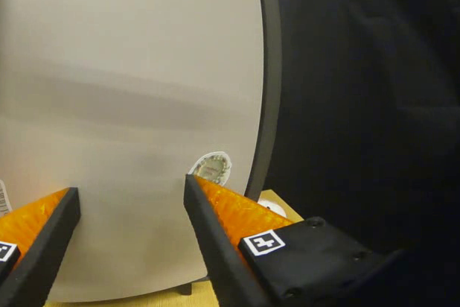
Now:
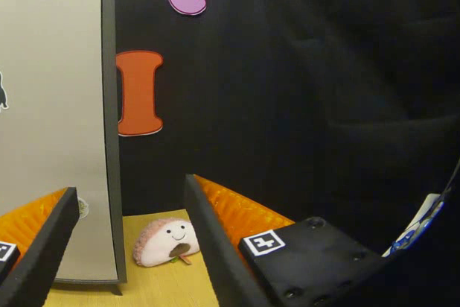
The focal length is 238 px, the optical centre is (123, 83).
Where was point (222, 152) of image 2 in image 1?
[294, 137]
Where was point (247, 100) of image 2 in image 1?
[321, 79]
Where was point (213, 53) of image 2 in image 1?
[290, 24]
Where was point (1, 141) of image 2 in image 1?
[111, 48]
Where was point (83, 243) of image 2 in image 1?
hidden
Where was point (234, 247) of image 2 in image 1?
on the gripper
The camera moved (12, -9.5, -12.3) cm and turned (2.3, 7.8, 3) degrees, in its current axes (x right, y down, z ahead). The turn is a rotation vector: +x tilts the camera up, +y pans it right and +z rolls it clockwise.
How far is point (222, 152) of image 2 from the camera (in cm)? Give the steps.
Match in image 1: (294, 137)
Lens distortion: too large to triangulate
Estimated depth ≈ 83.6 cm
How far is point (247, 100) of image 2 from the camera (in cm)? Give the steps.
Match in image 1: (321, 79)
Lens distortion: too large to triangulate
Estimated depth ≈ 83.5 cm
